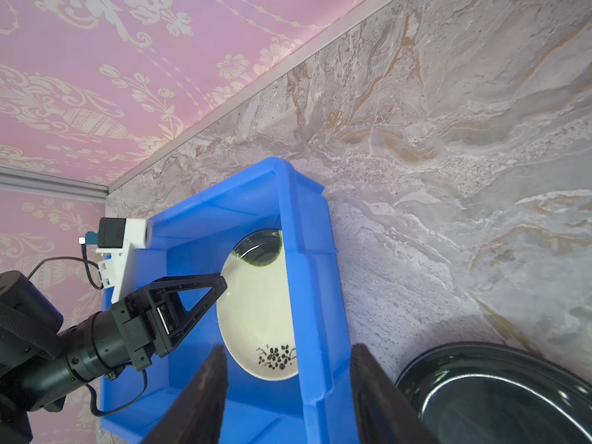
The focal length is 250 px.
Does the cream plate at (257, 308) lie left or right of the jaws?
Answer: Left
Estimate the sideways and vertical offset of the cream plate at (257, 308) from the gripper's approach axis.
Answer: Left: 3.7 cm / down: 14.4 cm
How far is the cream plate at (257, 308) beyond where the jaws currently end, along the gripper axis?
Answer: 16.7 cm
